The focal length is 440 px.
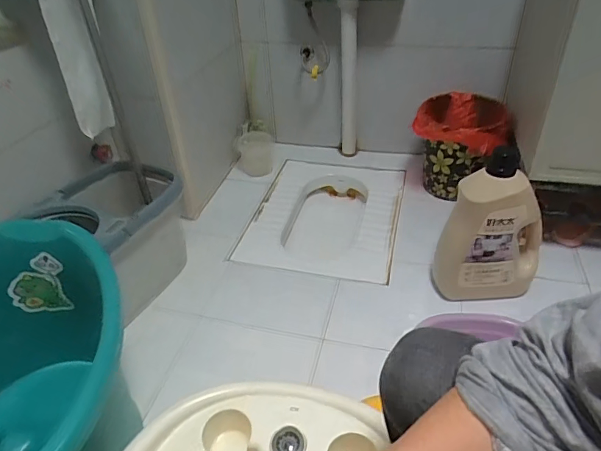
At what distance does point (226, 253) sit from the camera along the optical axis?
1226 millimetres

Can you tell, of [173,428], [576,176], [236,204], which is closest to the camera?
[173,428]

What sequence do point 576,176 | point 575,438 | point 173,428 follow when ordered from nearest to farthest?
point 575,438, point 173,428, point 576,176

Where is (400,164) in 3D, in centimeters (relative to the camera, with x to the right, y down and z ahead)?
(34.3, -20.7, 151.2)

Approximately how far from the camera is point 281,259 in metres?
1.219

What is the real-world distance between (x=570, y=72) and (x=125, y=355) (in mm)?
1076

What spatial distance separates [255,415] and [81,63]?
775mm

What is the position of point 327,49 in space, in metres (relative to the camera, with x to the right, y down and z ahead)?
(0.081, -0.523, 1.316)

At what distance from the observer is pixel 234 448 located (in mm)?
634

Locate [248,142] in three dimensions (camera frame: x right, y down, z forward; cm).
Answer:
(-17.5, -28.1, 150.6)

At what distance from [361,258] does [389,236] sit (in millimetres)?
129

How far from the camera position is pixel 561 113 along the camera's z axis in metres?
0.968

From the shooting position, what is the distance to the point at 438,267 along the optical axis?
3.291ft

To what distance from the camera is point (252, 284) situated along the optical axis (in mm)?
1211

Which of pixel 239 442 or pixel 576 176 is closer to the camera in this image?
pixel 239 442

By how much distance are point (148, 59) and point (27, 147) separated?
35.2cm

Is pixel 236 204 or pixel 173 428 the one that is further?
pixel 236 204

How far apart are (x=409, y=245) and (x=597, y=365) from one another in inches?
37.35

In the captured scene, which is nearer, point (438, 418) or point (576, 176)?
point (438, 418)

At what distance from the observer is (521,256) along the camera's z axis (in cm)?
98.8

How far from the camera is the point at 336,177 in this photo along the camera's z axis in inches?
60.13

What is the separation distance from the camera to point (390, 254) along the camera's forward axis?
118.4 centimetres

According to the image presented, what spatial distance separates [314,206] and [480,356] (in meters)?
1.239
